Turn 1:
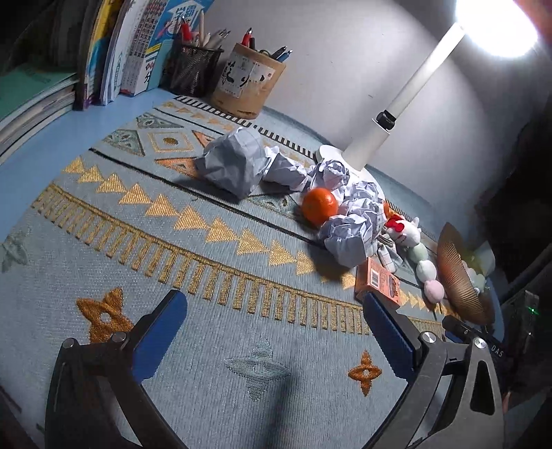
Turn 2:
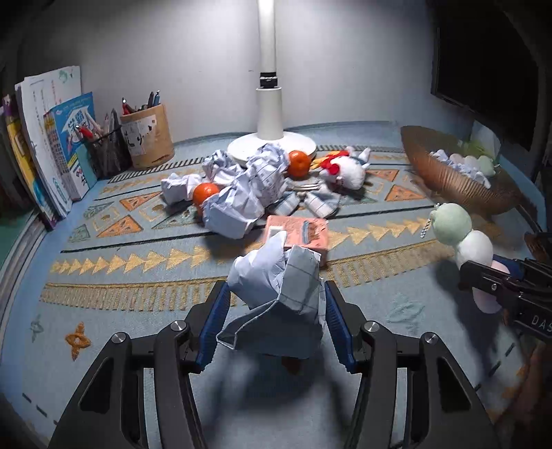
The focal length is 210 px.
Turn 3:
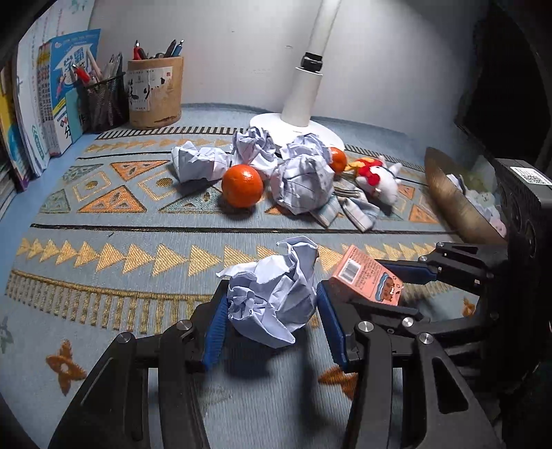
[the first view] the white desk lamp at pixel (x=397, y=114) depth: 294 mm
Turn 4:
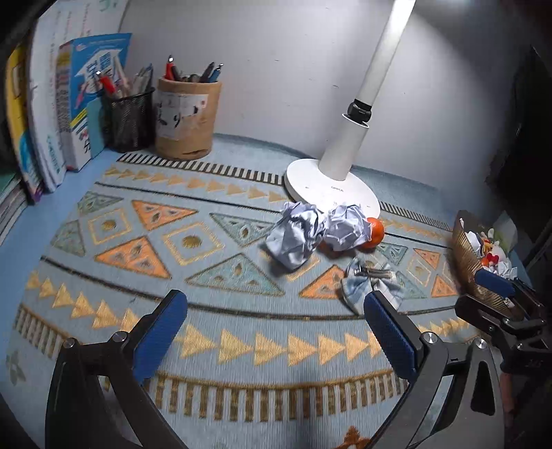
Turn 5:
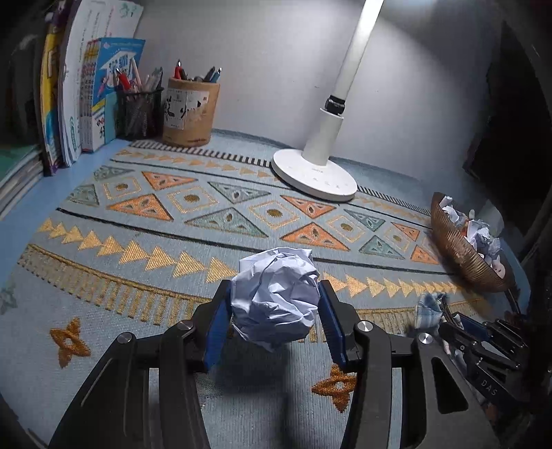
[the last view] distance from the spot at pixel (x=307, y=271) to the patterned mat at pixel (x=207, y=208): 165 mm
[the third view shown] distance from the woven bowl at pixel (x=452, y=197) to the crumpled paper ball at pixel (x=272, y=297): 308 mm
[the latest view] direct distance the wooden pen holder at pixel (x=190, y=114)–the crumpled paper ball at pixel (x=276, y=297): 332 mm
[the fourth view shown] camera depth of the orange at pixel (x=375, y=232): 233 mm
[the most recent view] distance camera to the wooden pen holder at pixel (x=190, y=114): 294 mm
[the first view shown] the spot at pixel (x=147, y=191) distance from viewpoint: 156 mm
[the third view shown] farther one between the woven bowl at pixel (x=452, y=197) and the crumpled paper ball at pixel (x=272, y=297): the woven bowl
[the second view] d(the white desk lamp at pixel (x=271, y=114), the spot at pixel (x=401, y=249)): 307 mm
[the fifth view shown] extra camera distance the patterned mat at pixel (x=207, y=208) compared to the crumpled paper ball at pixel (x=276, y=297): 139 mm
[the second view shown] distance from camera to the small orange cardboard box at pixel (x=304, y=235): 185 mm
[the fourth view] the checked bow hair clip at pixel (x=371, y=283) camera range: 206 mm
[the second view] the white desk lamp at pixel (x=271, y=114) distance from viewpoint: 343 mm
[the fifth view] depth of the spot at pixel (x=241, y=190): 276 mm
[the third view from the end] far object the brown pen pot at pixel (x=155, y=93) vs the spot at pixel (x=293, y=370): the brown pen pot at pixel (x=155, y=93)
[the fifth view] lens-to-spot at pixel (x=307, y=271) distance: 101 mm
